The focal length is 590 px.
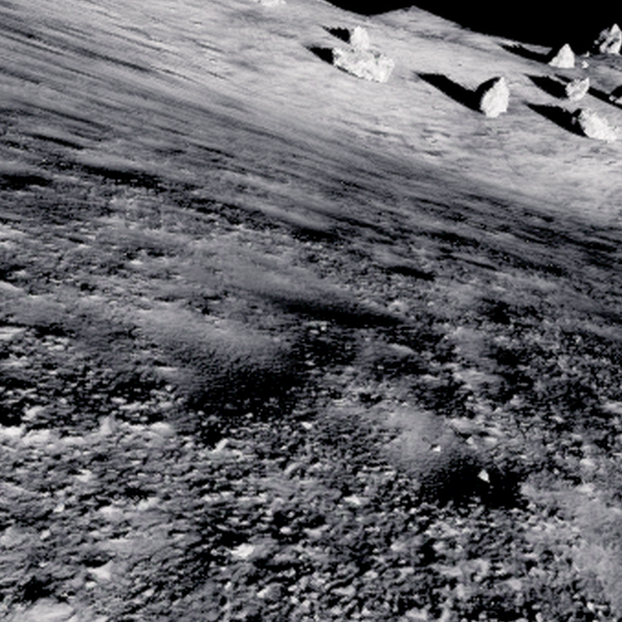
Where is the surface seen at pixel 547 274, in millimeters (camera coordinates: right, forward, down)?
(3863, 10116, -524)

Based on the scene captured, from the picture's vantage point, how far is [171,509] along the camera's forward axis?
1849 mm

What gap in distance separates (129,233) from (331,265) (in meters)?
2.03

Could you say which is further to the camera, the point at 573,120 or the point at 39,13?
the point at 573,120

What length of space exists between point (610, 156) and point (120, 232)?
4235 cm

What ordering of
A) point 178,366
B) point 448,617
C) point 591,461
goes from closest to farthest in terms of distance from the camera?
point 448,617
point 178,366
point 591,461

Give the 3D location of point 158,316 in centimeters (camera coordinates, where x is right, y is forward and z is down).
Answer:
(-85, 322, 5)

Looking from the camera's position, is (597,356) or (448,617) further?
(597,356)

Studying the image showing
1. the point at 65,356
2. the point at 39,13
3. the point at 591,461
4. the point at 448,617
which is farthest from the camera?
the point at 39,13

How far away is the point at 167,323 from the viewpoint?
3.18 meters

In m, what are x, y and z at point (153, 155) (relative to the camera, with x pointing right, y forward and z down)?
(-2.05, 7.77, -1.94)

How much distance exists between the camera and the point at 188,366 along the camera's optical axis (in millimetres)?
2814

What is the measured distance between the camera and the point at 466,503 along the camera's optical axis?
2.56 m

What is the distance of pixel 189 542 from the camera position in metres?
1.74

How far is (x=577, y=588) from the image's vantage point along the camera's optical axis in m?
2.26

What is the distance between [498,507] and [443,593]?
2.58 feet

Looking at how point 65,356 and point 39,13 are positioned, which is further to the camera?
point 39,13

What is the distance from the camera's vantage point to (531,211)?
22.0m

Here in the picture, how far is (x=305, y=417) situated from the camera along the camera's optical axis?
9.07 ft

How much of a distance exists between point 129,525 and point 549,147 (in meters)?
40.7

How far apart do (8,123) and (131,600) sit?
251 inches

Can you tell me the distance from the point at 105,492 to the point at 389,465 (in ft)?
4.34

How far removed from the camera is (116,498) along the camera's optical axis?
180 cm
